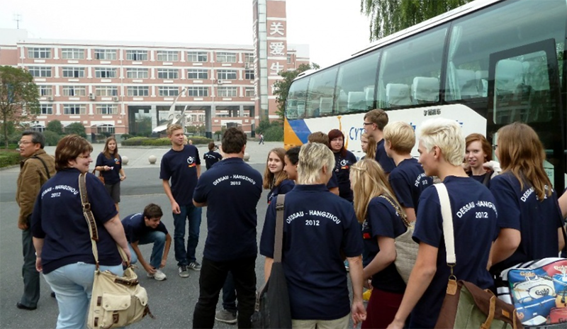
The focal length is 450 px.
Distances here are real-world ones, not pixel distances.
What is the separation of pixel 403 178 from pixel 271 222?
4.29 feet

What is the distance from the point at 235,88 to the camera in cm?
7500

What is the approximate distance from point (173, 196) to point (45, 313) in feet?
6.51

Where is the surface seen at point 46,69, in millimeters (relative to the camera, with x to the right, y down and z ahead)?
(-35566, -14194, 67250)

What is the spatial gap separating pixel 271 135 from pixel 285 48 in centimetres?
1685

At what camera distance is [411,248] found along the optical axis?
2.67 meters

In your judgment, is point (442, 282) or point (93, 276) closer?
point (442, 282)

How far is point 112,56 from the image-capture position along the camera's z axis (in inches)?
2731

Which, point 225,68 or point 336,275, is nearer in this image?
point 336,275

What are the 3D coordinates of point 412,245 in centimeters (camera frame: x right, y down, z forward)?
(77, 48, 268)

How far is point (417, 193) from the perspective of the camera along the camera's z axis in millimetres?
3516

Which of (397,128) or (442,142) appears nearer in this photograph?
(442,142)

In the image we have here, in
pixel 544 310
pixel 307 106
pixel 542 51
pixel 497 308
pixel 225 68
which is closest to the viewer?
pixel 497 308

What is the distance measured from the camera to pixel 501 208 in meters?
2.68

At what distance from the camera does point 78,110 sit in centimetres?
6831

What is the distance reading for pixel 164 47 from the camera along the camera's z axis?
7100 cm

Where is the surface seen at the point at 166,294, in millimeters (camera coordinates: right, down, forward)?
(-1346, 1502, 5176)

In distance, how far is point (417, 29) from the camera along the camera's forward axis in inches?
314

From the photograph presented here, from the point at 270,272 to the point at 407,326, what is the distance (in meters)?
0.91

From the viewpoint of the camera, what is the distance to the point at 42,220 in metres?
3.22

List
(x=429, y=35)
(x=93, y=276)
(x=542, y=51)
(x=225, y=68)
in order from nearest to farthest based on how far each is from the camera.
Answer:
(x=93, y=276) < (x=542, y=51) < (x=429, y=35) < (x=225, y=68)

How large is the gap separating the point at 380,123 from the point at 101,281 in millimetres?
3168

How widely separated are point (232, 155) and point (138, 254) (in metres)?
2.50
